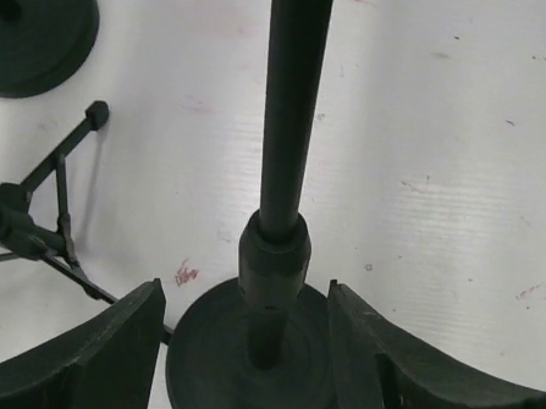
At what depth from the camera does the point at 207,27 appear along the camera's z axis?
35.6cm

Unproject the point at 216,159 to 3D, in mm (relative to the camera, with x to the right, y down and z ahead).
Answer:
(-38, -30, 328)

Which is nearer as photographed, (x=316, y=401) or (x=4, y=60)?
(x=316, y=401)

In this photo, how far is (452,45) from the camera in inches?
13.32

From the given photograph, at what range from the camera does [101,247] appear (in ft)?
1.041

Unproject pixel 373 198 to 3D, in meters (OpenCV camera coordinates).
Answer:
(0.065, -0.004, 0.313)

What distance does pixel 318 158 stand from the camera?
32.3cm

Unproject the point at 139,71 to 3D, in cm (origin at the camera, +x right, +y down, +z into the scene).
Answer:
(-9.7, -9.6, 35.1)

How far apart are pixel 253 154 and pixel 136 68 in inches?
4.34

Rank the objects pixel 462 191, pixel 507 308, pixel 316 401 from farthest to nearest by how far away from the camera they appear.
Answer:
pixel 462 191, pixel 507 308, pixel 316 401

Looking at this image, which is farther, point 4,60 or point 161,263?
point 4,60

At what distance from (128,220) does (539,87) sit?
289 millimetres

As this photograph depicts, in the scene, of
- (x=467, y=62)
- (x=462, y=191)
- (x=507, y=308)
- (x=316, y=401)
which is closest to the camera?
(x=316, y=401)

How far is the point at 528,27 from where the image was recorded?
338mm

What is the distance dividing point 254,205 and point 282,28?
0.224m

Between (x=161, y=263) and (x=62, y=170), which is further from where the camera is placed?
(x=161, y=263)

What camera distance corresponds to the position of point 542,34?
1.101 feet

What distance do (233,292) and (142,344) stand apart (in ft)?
0.532

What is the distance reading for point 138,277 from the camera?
1.017ft

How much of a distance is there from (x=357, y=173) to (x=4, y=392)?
273 mm

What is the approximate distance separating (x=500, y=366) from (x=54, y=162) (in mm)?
292

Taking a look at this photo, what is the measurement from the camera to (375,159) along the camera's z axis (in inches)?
12.60

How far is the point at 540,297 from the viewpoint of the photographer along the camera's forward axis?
0.949 ft
